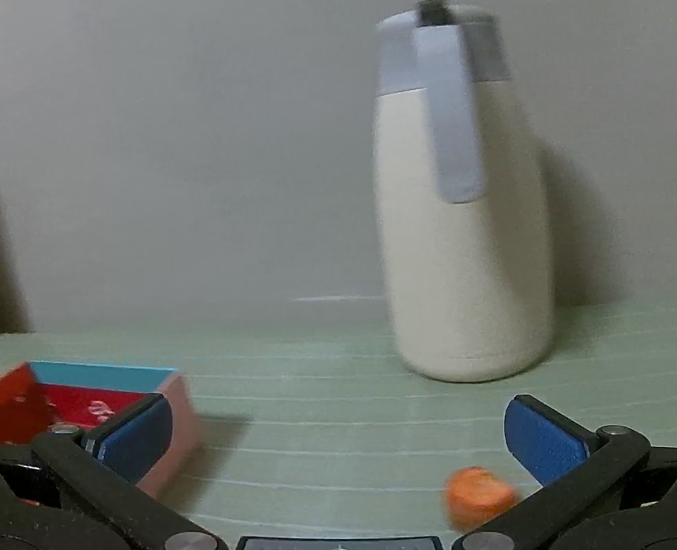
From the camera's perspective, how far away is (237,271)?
561 millimetres

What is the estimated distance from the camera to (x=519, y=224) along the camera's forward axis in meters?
0.319

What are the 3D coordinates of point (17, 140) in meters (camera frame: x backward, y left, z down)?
(-0.602, 0.457, -0.194)

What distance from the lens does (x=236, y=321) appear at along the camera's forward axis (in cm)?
57.9

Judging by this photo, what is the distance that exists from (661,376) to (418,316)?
0.612 ft

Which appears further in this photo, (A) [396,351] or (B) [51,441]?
(A) [396,351]

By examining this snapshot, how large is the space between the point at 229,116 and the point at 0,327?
527 mm

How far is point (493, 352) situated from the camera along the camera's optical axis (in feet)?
1.122

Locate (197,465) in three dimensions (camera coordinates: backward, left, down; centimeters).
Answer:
(-31.3, 9.4, 12.7)

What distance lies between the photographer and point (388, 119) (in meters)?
0.335

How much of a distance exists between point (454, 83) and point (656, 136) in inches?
10.89

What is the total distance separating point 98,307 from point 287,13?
449 millimetres

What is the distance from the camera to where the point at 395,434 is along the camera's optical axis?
1.034 feet

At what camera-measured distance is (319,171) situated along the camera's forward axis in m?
0.503

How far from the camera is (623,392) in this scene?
302 millimetres

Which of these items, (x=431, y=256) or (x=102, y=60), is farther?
(x=102, y=60)

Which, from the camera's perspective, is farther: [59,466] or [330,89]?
[330,89]
